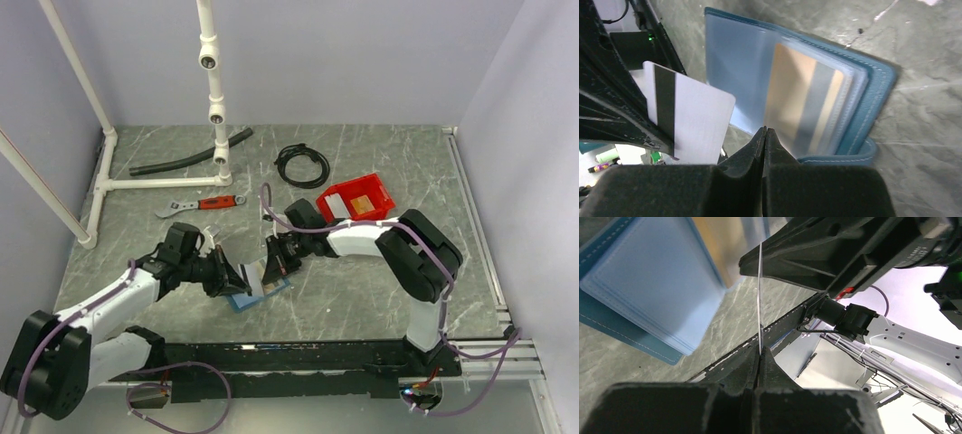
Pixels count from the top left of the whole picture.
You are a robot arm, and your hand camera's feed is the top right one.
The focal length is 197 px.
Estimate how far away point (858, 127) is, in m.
0.108
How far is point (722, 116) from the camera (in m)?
0.123
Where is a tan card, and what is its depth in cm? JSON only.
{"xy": [791, 99], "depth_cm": 13.4}
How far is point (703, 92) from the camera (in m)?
0.113
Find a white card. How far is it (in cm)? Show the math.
Position in the image: (692, 127)
Edge pixels: (647, 108), (725, 132)
Apparent size = sqrt((725 - 647)**2 + (132 - 108)**2) = 82 px
Real size ~ 5.4 cm
Depth = focal length * real size / apparent size = 197 * 5.4 / 82 = 13.0 cm
